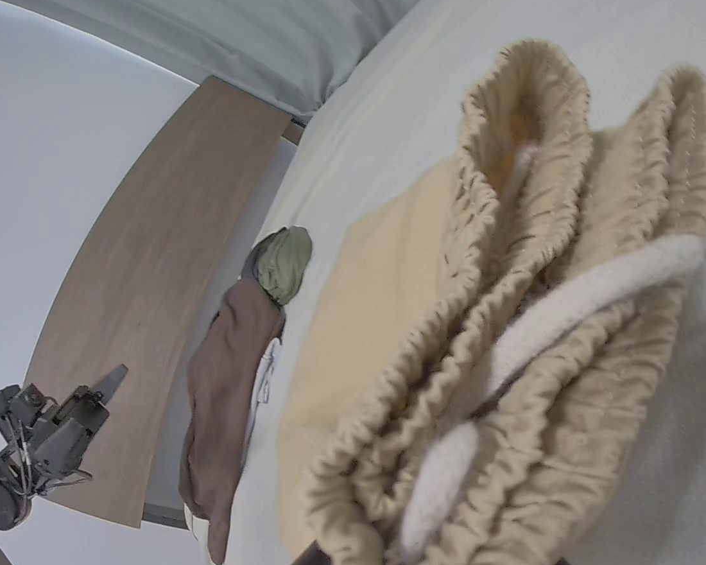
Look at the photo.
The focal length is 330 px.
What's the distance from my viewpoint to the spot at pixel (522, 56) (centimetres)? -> 8 cm
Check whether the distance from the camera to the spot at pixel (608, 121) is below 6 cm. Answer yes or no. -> no
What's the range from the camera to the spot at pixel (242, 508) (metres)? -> 0.35 m
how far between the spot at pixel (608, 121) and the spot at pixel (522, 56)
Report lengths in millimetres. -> 88 mm
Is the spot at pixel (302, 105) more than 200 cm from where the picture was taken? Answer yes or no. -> no
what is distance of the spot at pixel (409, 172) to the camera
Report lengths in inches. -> 12 in
